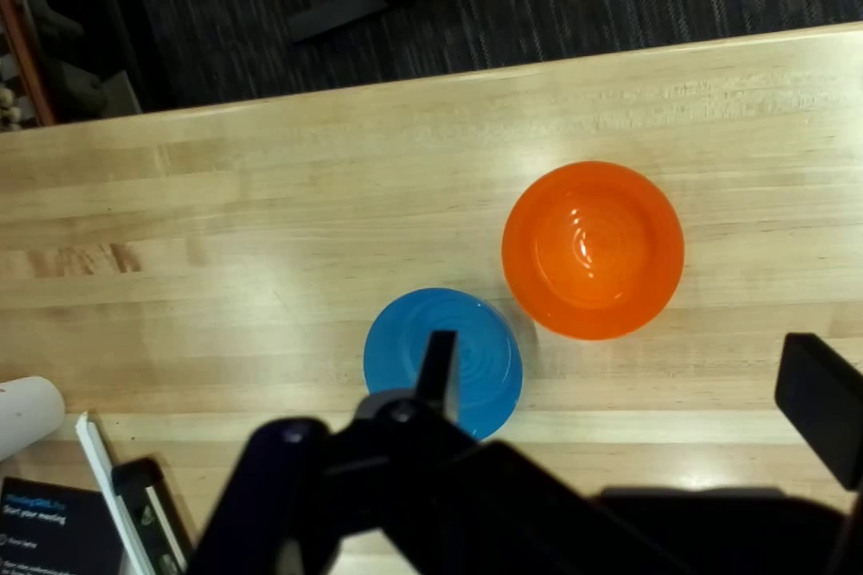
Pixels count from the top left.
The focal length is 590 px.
### Poking the black card at (x=58, y=533) so it moves away from the image's vertical centre line: right or left side?
[A] left [B] right
B

### If a hook dragged the orange bowl at (x=594, y=244) horizontally until it lined up with the picture's centre, would it move left or right?
[A] right [B] left
B

### If you swept your gaze across the photo from one side edge to the other, which edge, left or right, should you start from to reach the orange bowl at (x=594, y=244) as late as possible?
[A] right [B] left
B

